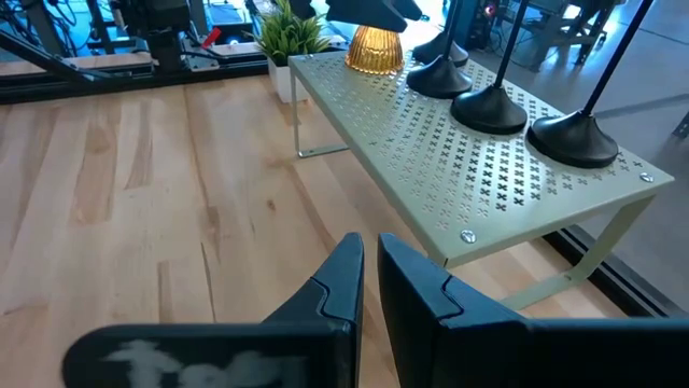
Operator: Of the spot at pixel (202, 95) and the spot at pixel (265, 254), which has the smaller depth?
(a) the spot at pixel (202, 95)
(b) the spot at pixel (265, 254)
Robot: (b) the spot at pixel (265, 254)
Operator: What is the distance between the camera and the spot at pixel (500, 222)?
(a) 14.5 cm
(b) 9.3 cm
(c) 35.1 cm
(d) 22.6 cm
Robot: (d) 22.6 cm
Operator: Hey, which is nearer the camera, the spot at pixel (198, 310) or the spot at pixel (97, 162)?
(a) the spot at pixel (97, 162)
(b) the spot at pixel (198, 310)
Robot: (b) the spot at pixel (198, 310)
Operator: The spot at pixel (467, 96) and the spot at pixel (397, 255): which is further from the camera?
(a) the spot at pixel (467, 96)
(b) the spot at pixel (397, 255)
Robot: (a) the spot at pixel (467, 96)
